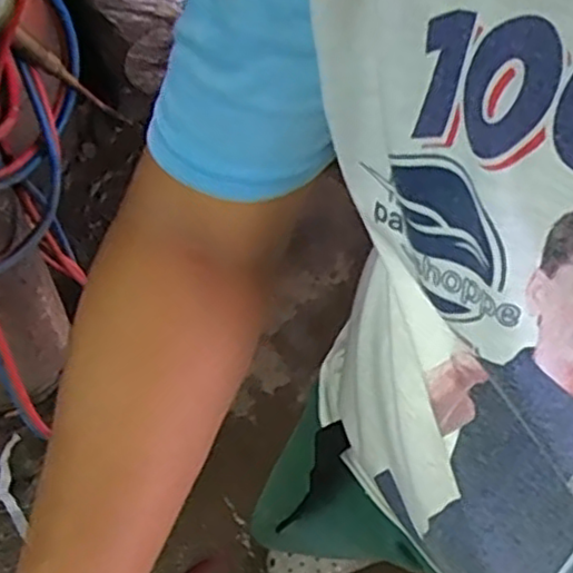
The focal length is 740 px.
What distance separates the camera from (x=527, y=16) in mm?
219

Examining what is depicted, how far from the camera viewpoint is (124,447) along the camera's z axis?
1.096ft

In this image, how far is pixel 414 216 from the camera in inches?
11.11

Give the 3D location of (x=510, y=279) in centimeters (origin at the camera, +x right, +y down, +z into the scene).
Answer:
(7.8, -0.2, 26.7)

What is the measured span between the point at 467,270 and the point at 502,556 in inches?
6.47

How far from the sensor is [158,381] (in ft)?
1.14

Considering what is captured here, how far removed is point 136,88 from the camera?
4.999ft

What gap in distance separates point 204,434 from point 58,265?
3.339 ft

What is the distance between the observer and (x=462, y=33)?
0.773ft

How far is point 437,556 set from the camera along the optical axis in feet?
1.39

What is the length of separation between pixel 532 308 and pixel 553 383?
0.03m

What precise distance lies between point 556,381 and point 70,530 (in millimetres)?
213

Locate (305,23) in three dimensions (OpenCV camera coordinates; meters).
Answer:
(0.006, -0.092, 0.264)

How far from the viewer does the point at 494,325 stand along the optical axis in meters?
0.28

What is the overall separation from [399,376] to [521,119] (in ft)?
0.61

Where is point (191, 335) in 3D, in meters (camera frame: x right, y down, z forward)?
(-0.046, 0.024, 0.355)

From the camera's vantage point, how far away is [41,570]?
31.1 cm
